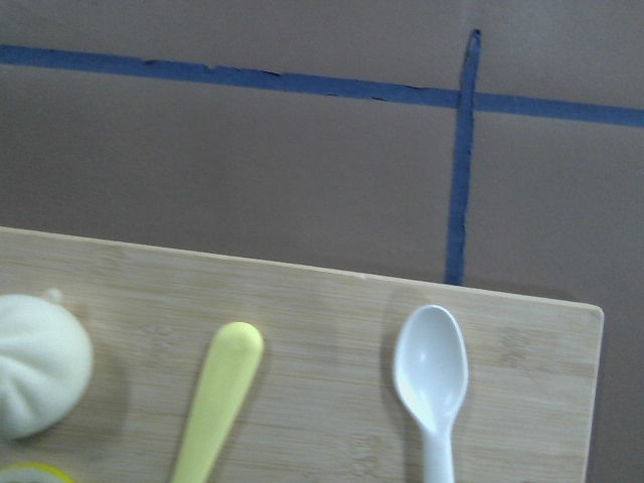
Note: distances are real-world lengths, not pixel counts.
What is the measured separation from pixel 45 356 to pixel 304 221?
130 millimetres

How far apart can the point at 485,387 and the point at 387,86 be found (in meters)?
0.16

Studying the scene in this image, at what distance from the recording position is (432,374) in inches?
8.86

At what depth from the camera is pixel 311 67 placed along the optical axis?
245mm

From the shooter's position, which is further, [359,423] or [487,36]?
[487,36]

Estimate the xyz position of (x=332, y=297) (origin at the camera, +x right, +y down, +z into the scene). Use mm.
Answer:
(5, 26, 232)

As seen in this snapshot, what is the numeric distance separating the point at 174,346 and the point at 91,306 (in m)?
0.04

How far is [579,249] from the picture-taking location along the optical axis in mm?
250

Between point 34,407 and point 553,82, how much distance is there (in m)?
0.30

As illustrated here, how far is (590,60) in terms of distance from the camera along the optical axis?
256 mm

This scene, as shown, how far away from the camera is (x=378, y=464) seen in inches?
8.98

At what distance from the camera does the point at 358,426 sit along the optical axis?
228 mm

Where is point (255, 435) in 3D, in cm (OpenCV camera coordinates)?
(-3.2, 9.2, 22.5)

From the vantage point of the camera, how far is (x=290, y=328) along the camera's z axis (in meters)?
0.23

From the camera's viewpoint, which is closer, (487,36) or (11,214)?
(11,214)

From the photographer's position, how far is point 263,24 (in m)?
0.24

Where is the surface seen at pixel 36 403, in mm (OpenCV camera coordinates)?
(-120, 67, 196)

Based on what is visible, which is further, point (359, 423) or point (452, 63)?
point (452, 63)

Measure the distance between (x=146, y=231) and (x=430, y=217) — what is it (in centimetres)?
14.5

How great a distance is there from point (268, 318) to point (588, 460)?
0.596ft

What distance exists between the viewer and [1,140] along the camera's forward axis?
0.765 ft
